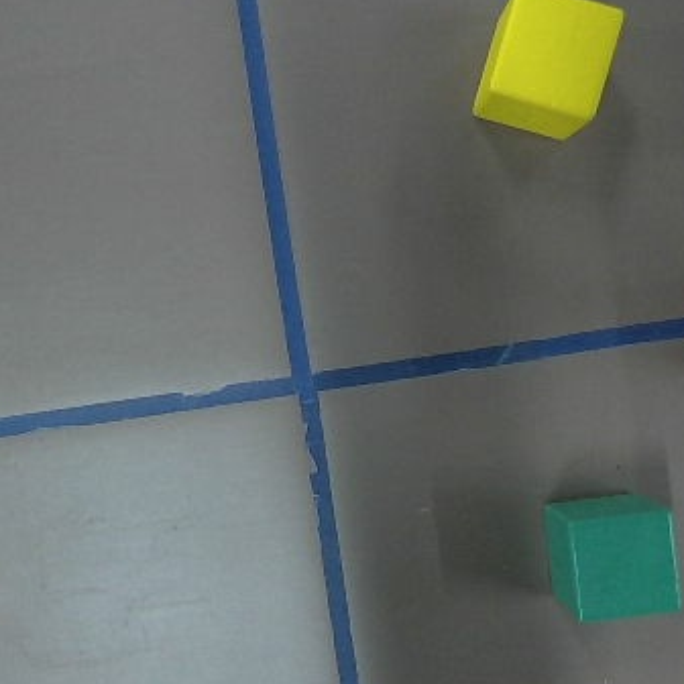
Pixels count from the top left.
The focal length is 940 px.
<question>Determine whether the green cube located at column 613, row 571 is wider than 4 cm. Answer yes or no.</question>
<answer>Yes</answer>
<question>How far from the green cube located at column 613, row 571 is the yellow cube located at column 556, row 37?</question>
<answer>Around 24.2 cm, point to point.</answer>
